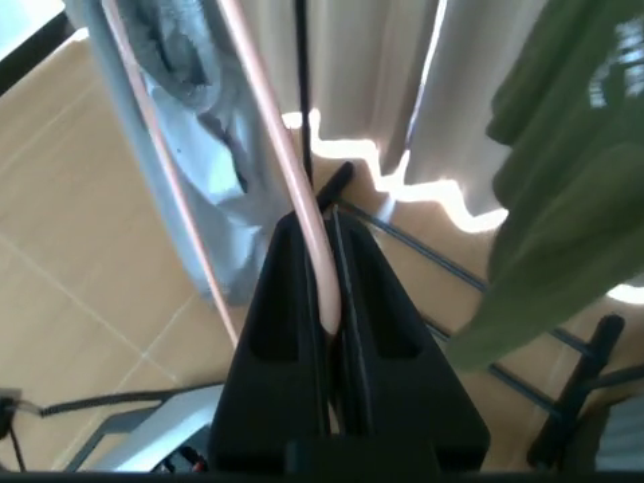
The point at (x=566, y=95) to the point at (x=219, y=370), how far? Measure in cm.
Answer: 90.0 cm
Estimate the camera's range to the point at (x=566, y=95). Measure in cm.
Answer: 48.1 cm
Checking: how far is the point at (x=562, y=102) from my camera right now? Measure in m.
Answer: 0.491 m
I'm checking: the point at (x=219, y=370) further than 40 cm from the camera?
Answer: Yes
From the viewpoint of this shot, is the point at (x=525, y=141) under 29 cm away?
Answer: No
